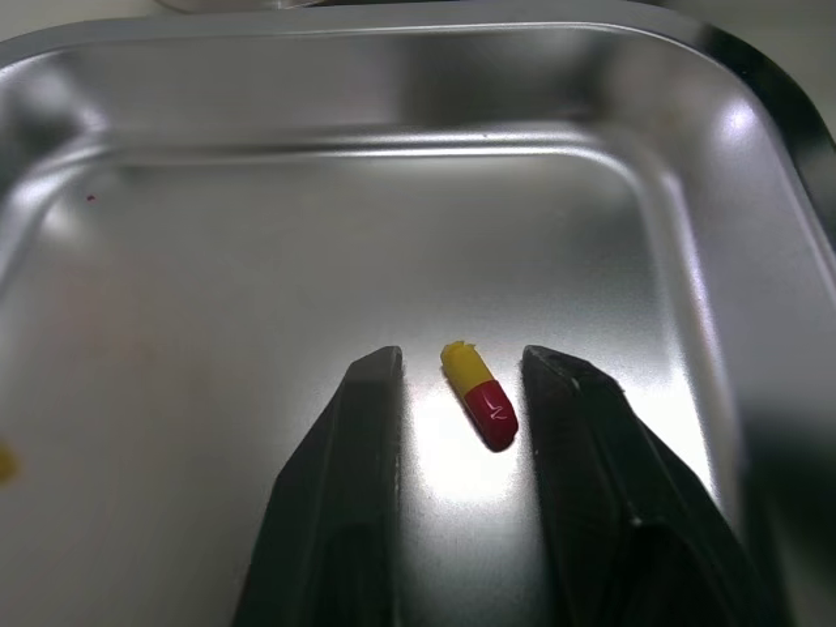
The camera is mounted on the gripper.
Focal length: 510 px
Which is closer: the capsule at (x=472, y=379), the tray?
The capsule.
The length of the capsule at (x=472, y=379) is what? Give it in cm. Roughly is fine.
2 centimetres.
